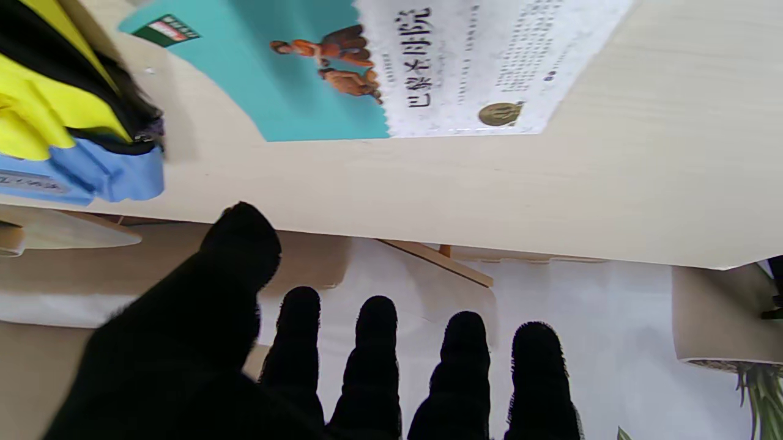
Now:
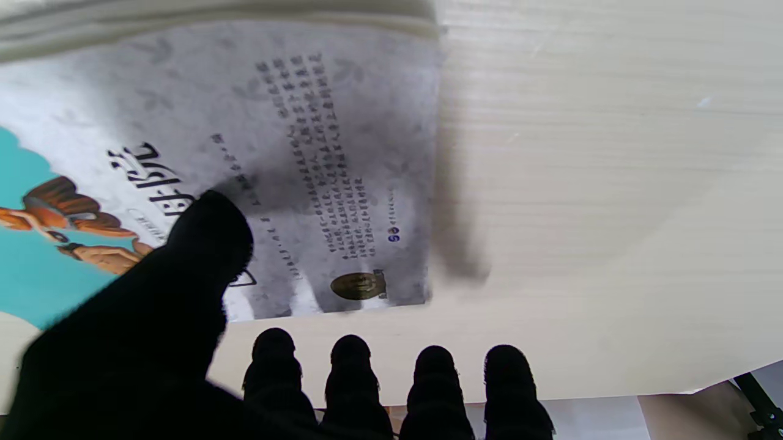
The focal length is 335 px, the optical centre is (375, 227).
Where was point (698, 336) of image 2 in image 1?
[754, 202]
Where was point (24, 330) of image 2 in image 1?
[242, 135]
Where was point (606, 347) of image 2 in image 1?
[667, 204]
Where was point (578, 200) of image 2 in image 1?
[701, 48]
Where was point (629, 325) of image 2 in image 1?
[696, 181]
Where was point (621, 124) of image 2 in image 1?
out of view
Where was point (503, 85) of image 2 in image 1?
out of view
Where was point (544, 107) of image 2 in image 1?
out of view
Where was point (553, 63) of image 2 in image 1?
out of view
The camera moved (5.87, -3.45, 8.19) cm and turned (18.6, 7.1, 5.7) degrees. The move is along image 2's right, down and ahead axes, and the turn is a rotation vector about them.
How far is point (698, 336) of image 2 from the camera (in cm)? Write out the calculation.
In image 1: (754, 202)
Lens distortion: too large to triangulate
Depth ≈ 25.0 cm
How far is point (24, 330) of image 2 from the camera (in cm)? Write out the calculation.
In image 1: (242, 135)
Lens distortion: too large to triangulate
Depth ≈ 19.7 cm
